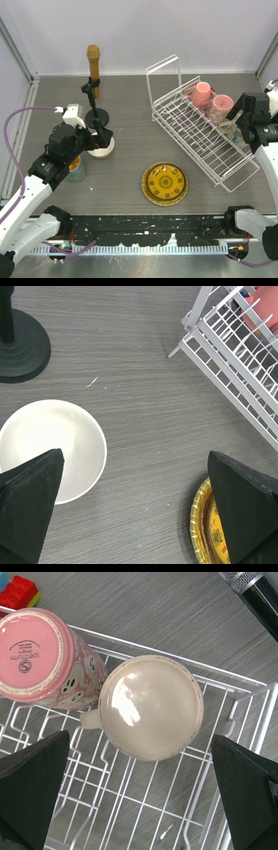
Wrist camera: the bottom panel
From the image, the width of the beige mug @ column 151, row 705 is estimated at 7.4 centimeters.
